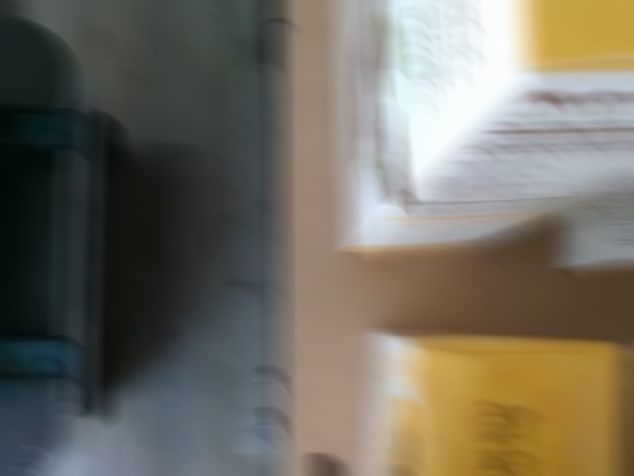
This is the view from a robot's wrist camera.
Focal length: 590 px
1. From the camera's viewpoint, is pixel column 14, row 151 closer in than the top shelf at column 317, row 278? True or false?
False.
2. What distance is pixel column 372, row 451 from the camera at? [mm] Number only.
241
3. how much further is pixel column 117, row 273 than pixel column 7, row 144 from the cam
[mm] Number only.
367
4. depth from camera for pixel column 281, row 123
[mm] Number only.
269
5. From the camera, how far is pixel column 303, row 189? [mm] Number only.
265
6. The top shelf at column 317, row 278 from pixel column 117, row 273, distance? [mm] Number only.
802
